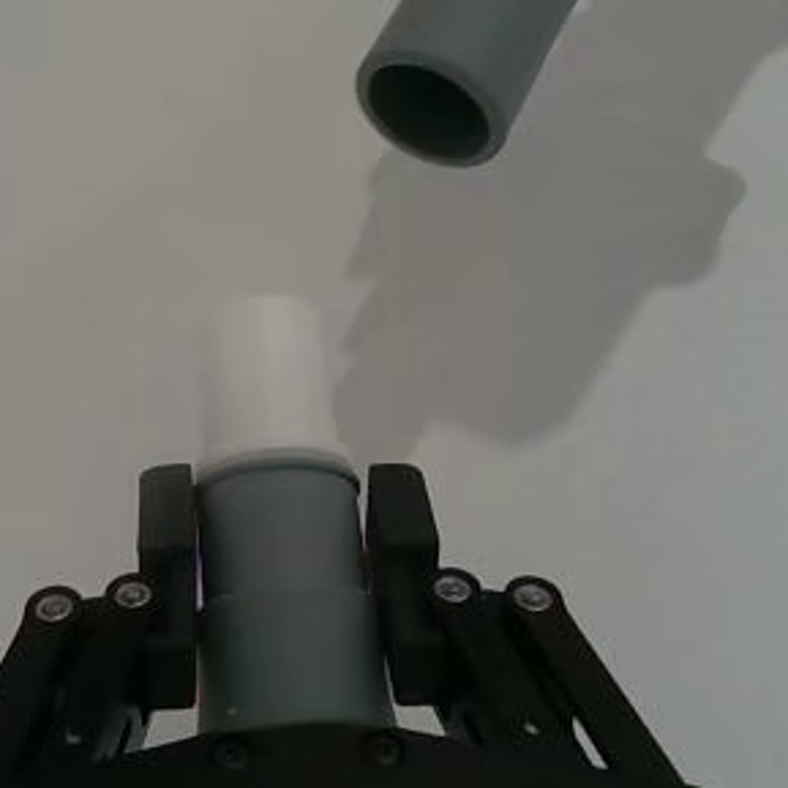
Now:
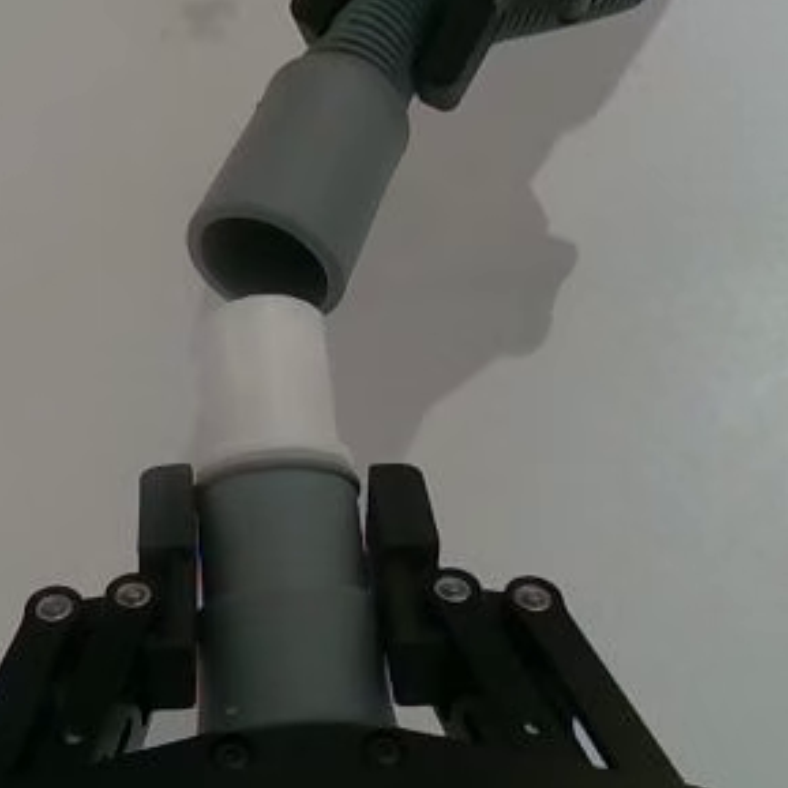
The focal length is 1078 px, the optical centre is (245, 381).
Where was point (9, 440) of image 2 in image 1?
[171, 327]
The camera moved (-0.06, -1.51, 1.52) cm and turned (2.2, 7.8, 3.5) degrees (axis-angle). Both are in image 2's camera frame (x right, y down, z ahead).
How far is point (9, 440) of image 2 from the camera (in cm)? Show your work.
Match in image 1: (171, 327)
Lens distortion: small
Corrected for the turn = (171, 327) rotated by (-2.2, -7.8, -3.5) degrees = (19, 377)
Parallax in y = 377 - 440 = -63 px
Pixels from centre = 377 - 381 = -4 px
Depth = (focal length × move down - pixels from centre × move ahead) / parallax = (1078 × (-1.51) - (-4) × 1.52) / (-63) = (-1627.78 - (-6.08)) / (-63) = -1621.7 / (-63) = 25.7 cm
